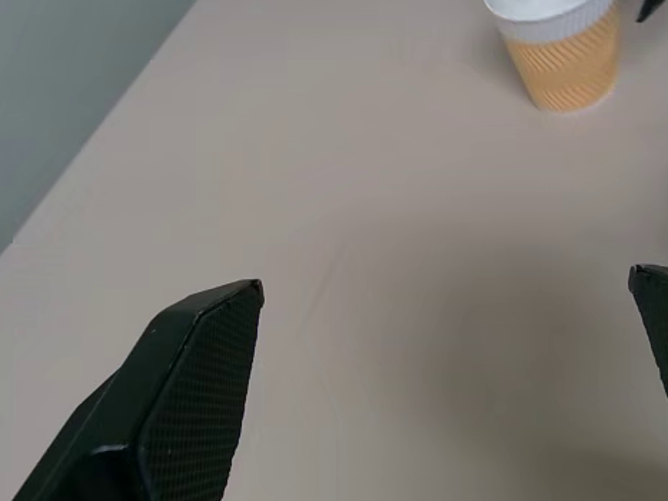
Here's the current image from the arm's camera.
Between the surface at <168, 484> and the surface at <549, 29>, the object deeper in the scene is the surface at <549, 29>.
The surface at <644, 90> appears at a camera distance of 314 mm.
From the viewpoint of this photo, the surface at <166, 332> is 77 mm away.
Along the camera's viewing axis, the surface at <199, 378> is 76 mm out.
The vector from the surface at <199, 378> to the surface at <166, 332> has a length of 8 mm.
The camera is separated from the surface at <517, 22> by 284 mm.
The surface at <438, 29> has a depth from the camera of 439 mm.
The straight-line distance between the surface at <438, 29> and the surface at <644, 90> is 180 mm.
